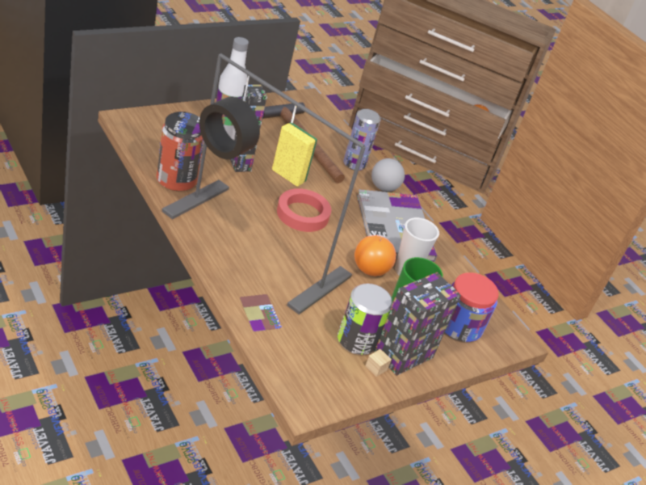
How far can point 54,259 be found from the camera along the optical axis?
266.3 cm

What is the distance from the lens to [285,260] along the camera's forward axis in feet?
5.72

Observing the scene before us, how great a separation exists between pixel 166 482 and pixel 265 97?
977 millimetres

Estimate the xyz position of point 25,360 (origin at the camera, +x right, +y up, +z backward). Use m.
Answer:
(-0.775, -0.308, -2.362)

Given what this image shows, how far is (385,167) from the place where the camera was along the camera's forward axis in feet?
6.37

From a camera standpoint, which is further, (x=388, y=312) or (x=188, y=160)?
(x=188, y=160)

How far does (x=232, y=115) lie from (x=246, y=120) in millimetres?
29

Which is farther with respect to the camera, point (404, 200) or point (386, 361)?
point (404, 200)

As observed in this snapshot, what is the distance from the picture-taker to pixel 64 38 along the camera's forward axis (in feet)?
8.13

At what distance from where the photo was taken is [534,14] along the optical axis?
15.745ft

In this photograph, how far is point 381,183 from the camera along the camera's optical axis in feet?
6.40

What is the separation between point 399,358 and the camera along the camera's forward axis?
155.9cm

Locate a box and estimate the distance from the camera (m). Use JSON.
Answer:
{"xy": [417, 322], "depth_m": 1.495}

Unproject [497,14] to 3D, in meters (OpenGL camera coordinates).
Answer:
(0.600, 0.780, -3.112)

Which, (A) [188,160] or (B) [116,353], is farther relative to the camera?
(B) [116,353]

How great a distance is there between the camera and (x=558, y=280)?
3.01 m

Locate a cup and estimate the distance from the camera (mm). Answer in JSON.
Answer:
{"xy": [416, 241], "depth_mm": 1711}

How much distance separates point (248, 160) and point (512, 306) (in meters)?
1.36

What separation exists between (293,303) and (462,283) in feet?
1.01
